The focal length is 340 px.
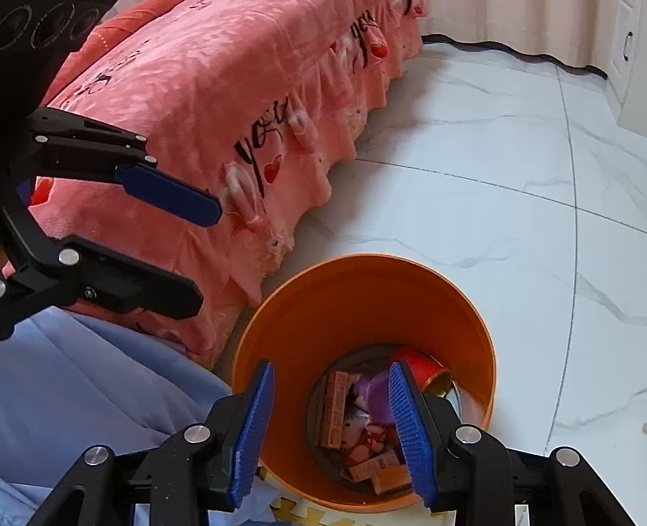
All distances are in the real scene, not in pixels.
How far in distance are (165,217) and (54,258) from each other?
0.347m

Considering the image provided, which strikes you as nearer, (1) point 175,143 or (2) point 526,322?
(1) point 175,143

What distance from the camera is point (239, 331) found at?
68.3 cm

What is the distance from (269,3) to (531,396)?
34.52 inches

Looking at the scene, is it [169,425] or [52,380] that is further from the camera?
[169,425]

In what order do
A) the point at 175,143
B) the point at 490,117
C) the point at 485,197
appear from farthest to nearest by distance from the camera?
the point at 490,117 > the point at 485,197 > the point at 175,143

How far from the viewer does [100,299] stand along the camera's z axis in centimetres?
9.9

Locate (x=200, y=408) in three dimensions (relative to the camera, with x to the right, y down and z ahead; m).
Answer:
(-0.187, 0.218, 0.465)

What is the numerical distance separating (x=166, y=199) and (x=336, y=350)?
1.195 ft

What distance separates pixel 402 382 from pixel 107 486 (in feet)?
0.301

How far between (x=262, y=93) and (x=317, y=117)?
7.15 inches

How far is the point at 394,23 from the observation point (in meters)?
0.853

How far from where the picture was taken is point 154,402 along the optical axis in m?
0.342

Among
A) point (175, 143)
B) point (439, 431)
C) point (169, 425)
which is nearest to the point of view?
point (439, 431)

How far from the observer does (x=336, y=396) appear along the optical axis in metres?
0.491

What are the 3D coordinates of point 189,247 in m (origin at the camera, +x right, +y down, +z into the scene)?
(-0.187, -0.023, 0.457)

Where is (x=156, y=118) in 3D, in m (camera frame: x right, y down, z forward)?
(-0.210, -0.184, 0.372)

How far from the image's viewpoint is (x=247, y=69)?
471mm

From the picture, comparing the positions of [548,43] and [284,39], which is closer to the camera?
[284,39]

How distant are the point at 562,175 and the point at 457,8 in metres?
0.965

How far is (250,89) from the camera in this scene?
0.489m

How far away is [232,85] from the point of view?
456 millimetres

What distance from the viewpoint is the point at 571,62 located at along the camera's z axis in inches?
40.88
